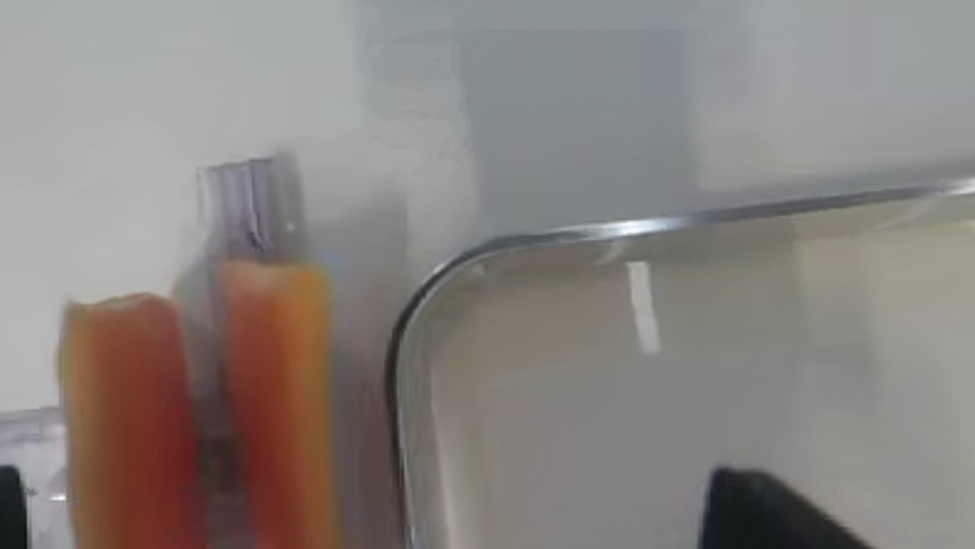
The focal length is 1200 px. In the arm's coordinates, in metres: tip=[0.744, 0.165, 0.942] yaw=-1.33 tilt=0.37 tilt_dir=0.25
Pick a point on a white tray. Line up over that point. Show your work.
White tray: pixel (794, 437)
Spot straight below the gripper: (357, 361)
Offset right in the picture ≈ 0.099 m
Offset up in the picture ≈ -0.018 m
Picture right, in the arm's axes = (cos(yaw), sin(yaw)) = (cos(-1.33), sin(-1.33)) = (0.238, -0.971)
Picture up, in the arm's axes = (-sin(yaw), cos(yaw)) = (0.971, 0.238)
Move = offset right × picture right + offset up × picture up = 0.099 × (0.238, -0.971) + (-0.018) × (0.971, 0.238) = (0.006, -0.100) m
New position = tip + move = (0.744, 0.165) + (0.006, -0.100) = (0.750, 0.065) m
Distance to move = √(0.006² + (-0.100)²) = 0.100 m
Already lined up (within 0.02 m)? 0.100 ≥ 0.02, so no
